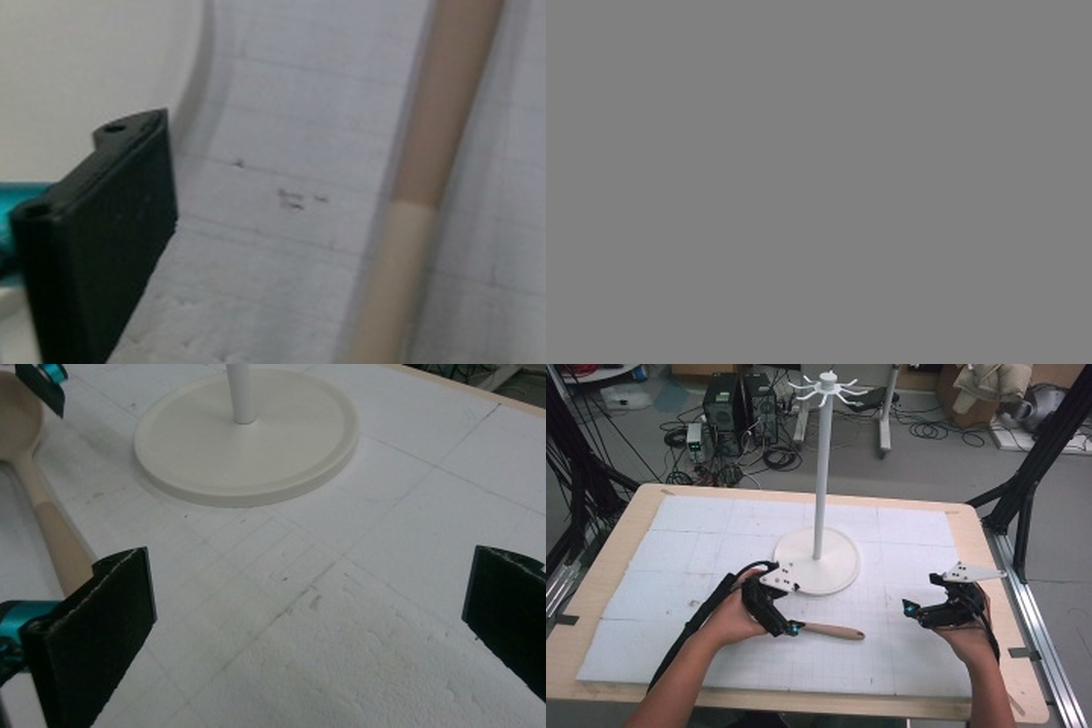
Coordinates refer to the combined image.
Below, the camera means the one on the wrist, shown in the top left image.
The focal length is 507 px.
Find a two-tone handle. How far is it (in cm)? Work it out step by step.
Position in the image: (449, 78)
Opposite edges: (400, 140), (456, 156)
Span in pixels = √((456 - 400)² + (156 - 140)²) = 58 px
Actual span ≈ 1.8 cm
Depth = focal length × actual span / span in pixels = 507 × 1.8 / 58 = 15.7 cm
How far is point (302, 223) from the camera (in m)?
0.154
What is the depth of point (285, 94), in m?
0.174
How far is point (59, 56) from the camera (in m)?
0.171
